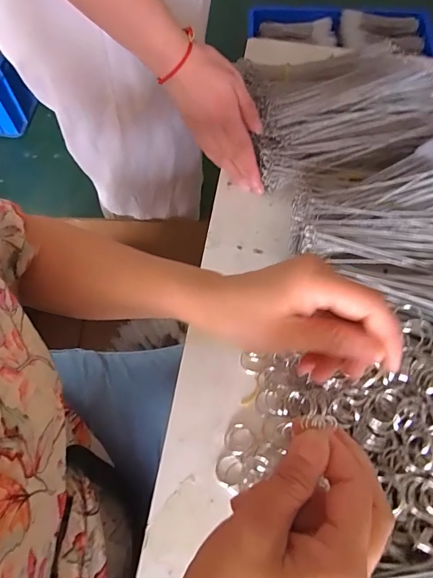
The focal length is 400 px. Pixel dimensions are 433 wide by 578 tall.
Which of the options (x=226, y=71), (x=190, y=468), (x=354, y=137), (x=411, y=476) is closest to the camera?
(x=411, y=476)

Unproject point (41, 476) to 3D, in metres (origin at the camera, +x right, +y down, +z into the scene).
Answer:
(-0.104, 0.111, 0.239)

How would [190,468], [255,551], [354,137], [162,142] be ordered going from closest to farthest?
[255,551]
[190,468]
[354,137]
[162,142]

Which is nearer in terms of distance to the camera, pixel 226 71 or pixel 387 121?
pixel 226 71

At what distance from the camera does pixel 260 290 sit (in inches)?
9.55

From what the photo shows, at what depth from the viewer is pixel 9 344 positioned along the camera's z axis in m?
0.251

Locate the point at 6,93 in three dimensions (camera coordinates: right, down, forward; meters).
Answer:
(-0.690, -0.642, 1.304)

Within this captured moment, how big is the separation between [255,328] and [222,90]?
275 millimetres

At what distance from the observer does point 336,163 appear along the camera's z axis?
0.445 m

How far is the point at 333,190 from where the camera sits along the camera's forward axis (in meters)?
0.429

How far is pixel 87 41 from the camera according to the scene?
15.51 inches

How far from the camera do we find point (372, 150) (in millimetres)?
445

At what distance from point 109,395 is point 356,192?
33.2 cm

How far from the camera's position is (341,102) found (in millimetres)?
463

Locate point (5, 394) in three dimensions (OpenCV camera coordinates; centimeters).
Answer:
(-12.1, 6.1, 23.1)

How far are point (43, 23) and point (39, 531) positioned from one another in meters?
0.431

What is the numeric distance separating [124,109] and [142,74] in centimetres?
7.5

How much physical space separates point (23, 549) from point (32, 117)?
1569mm

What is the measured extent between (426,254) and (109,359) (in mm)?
355

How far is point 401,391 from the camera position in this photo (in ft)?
1.095

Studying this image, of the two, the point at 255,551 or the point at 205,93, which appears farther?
the point at 205,93

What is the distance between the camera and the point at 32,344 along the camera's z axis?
272 mm
